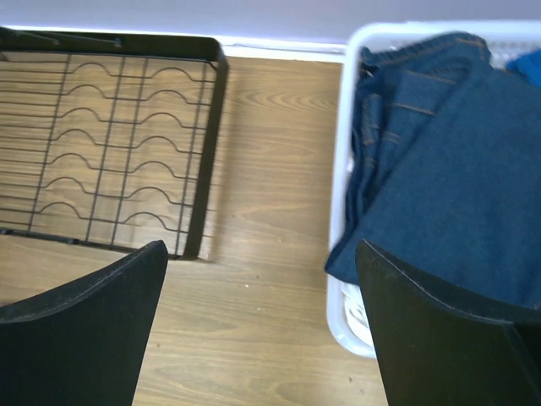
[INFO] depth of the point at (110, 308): 10 centimetres
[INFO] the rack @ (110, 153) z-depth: 49 centimetres
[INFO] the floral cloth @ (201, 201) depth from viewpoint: not found
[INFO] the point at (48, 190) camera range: 49 centimetres
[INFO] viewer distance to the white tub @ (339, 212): 33 centimetres
